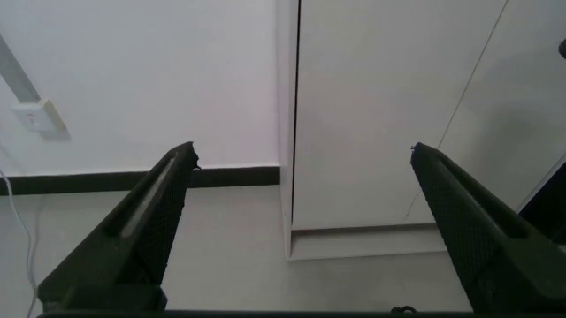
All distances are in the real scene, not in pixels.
point (481,123) → point (81,222) length:
85 centimetres.
range to point (254,165):
75 centimetres.
range to point (246,144):
70 centimetres.
camera distance point (59,229) minus point (481,123):
27 centimetres.
